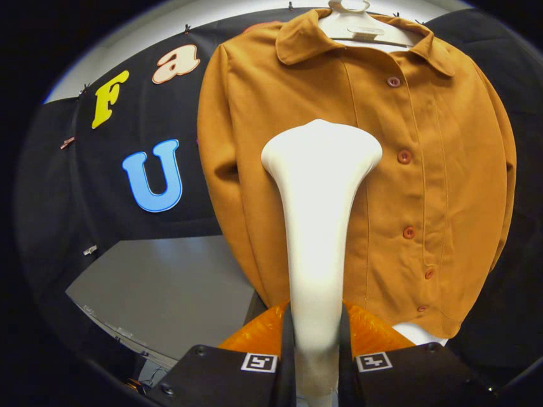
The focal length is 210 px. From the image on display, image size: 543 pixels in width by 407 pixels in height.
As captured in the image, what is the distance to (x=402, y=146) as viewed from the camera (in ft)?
0.57

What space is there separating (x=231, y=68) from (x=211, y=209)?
2.193 feet

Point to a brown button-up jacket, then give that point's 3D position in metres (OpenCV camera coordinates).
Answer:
(446,188), at (0.196, -0.024, 0.175)

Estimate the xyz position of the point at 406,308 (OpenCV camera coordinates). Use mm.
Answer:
(186, 175, 215)

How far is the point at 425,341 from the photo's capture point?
0.752 ft

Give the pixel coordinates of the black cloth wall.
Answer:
(116, 232)

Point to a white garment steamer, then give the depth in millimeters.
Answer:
(316, 232), 120 millimeters

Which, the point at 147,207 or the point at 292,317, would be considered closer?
the point at 292,317

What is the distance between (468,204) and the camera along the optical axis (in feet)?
0.56

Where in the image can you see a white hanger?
(361, 29)

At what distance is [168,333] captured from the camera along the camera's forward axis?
18.9 centimetres

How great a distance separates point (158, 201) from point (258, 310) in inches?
29.80

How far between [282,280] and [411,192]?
189mm

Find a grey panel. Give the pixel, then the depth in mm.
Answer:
(173, 289), 278 mm

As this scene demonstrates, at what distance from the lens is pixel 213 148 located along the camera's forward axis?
0.714ft

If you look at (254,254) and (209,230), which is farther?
(209,230)

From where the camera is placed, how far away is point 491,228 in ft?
0.52

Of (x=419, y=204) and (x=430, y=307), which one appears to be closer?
(x=419, y=204)

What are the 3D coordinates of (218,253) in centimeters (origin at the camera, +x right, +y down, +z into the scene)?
(-10.0, 10.1, 36.0)

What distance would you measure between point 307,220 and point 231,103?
0.18 m

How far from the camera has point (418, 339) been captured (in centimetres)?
23.3

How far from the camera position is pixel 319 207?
124 mm
